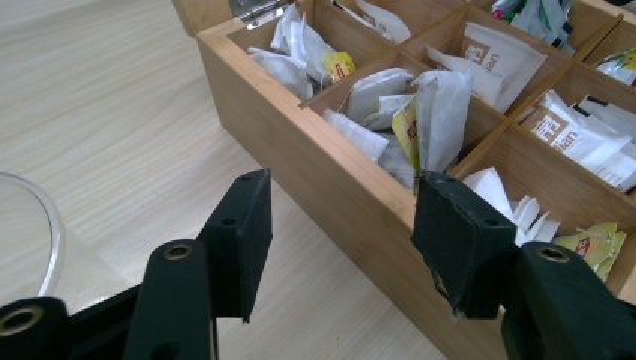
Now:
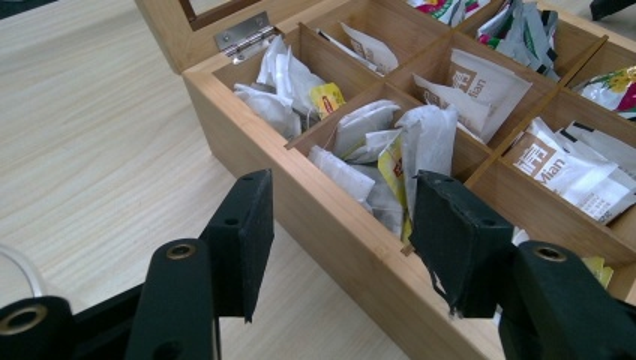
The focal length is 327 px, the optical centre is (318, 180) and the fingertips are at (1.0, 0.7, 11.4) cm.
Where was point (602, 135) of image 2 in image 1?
[616, 109]
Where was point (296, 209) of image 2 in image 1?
[307, 171]
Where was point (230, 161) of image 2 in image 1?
[239, 130]
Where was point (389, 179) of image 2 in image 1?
[402, 140]
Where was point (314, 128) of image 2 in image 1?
[328, 89]
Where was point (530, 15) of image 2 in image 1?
out of view
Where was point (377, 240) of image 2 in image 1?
[390, 194]
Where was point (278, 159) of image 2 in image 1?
[291, 116]
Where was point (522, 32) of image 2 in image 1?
[537, 8]
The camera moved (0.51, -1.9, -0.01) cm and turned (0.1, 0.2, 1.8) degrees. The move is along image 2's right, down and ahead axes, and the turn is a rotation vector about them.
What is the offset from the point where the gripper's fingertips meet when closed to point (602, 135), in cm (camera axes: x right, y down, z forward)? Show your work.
Same point in image 1: (616, 109)
Lens distortion: small
Corrected for the turn = (616, 109) rotated by (-0.1, -0.2, -1.8) degrees = (611, 101)
Disparity in y = 101 - 135 = -34 px
Pixels from centre = 101 - 180 = -79 px
Depth = (focal length * move down - pixels from centre * move ahead) / disparity = (327 * (-1.9) - (-79) * (-0.01)) / (-34) = (-621.3 - 0.79) / (-34) = -622.09 / (-34) = 18.3 cm
Right of the camera ~ 16.1 cm
Down from the camera ~ -2.5 cm
From the fingertips = (right, down, depth) - fingertips = (16.1, -2.5, 18.3) - (1.0, 0.7, 11.4) = (15.1, -3.2, 6.9) cm
Would closing now pinch that exact spot? no
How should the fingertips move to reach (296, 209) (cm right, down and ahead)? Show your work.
Same point in image 1: (307, 171)
Lens distortion: small
Corrected for the turn = (307, 171) rotated by (-0.1, -0.2, -1.8) degrees = (306, 172)
Disparity in y = 172 - 209 = -37 px
Pixels from centre = 172 - 180 = -8 px
Depth = (focal length * move down - pixels from centre * move ahead) / disparity = (327 * (-1.9) - (-8) * (-0.01)) / (-37) = (-621.3 - 0.08) / (-37) = -621.38 / (-37) = 16.8 cm
Right of the camera = (x - centre x) * depth / focal length = (296 - 318) * 16.8 / 327 = -1.1 cm
Down from the camera = (y - centre y) * depth / focal length = (209 - 180) * 16.8 / 327 = 1.5 cm
From the fingertips = (right, down, depth) - fingertips = (-1.1, 1.5, 16.8) - (1.0, 0.7, 11.4) = (-2.1, 0.8, 5.4) cm
Would closing now pinch that exact spot? no
